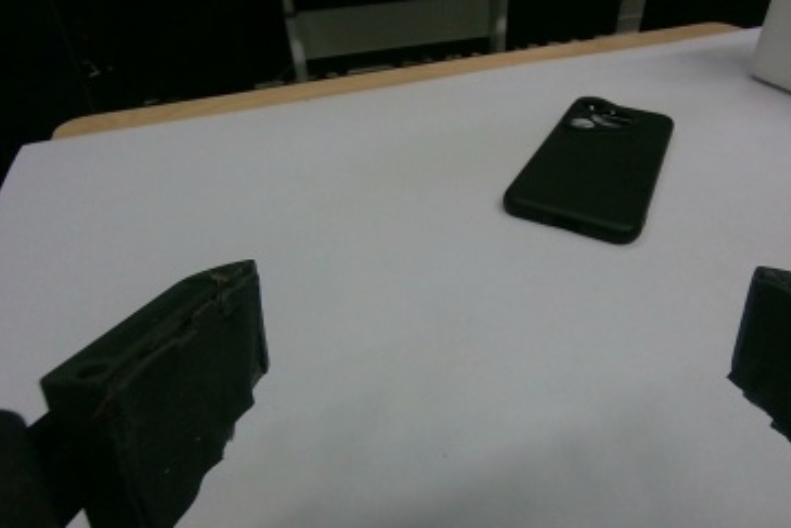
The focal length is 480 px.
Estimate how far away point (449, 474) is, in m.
0.16
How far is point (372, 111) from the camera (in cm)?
38.0
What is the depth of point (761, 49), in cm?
42.3
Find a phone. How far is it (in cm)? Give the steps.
Pixel: (583, 188)
Edge pixels: (537, 151), (655, 183)
Apparent span = sqrt((655 - 537)^2 + (183 - 151)^2) = 122 px
Real span ≈ 7.5 cm
Depth = focal length * real span / apparent span = 480 * 7.5 / 122 = 29.5 cm
